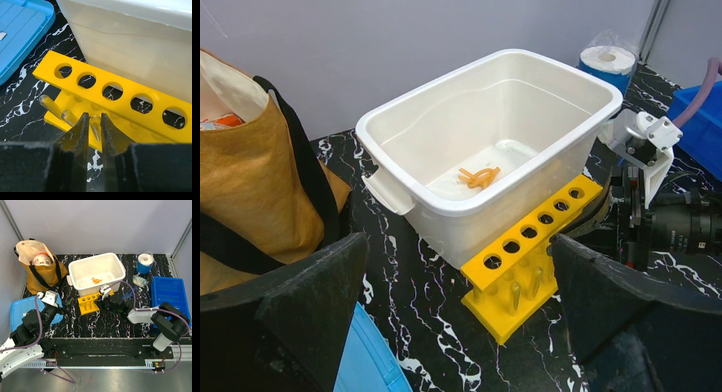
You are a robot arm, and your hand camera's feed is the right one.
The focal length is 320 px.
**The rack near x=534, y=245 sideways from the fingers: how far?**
Right 0.090 metres

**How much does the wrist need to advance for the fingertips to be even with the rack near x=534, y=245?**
0.127 metres

